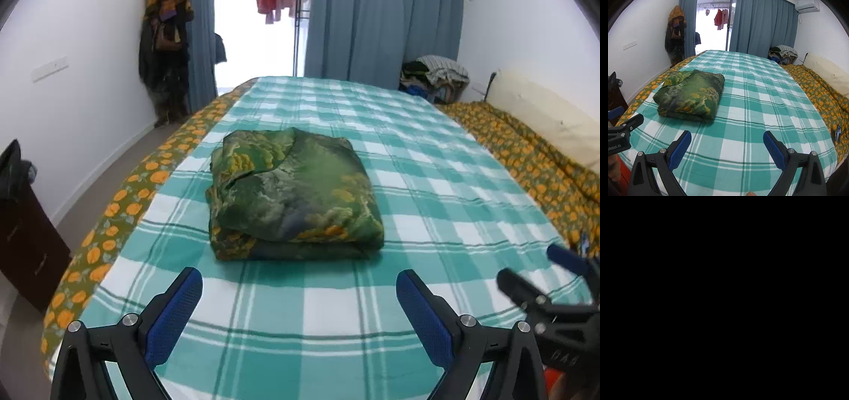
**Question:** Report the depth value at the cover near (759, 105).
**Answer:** Roughly 48.3 cm.

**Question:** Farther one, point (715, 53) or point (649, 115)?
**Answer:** Point (715, 53).

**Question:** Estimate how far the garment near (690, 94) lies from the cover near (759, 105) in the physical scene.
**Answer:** Roughly 34.7 cm.

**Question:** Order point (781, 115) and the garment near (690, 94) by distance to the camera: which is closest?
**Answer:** The garment near (690, 94).

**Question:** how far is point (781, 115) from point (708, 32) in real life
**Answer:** Roughly 339.4 cm.

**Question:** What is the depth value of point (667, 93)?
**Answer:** Roughly 30.9 cm.

